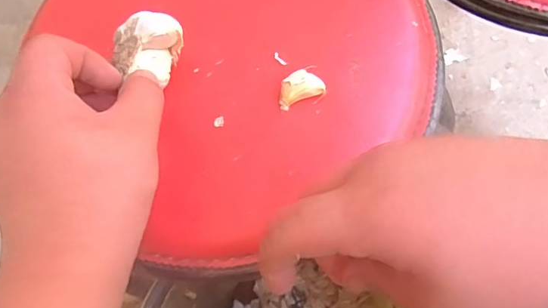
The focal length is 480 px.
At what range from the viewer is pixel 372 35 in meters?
0.312

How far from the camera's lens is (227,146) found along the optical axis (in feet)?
0.966

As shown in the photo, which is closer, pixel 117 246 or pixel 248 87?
pixel 117 246

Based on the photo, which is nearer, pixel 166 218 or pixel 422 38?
pixel 166 218

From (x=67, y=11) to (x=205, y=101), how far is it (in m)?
0.123

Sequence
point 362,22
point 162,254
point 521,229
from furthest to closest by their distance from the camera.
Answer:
point 362,22
point 162,254
point 521,229

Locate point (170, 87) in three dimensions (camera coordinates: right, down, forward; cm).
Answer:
(-6.7, -4.3, 30.8)

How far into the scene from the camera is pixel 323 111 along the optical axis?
0.968ft

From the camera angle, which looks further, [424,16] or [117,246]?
[424,16]

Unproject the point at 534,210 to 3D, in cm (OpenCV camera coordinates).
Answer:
(8.8, 1.9, 15.9)

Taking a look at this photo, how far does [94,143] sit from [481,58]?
2.329ft

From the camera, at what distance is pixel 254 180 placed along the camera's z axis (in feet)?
0.939

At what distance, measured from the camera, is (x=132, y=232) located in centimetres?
23.2

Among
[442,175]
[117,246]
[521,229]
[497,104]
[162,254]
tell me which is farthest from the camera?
[497,104]

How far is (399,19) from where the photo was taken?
0.317 m

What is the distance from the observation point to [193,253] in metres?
0.282

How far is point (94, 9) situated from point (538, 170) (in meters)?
0.293

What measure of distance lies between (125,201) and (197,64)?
11.9 centimetres

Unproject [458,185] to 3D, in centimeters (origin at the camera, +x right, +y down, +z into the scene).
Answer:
(6.8, 1.1, 17.2)

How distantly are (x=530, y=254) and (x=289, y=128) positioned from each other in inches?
6.46

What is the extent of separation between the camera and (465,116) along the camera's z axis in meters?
0.747

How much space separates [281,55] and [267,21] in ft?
0.096

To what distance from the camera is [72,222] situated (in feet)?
0.686
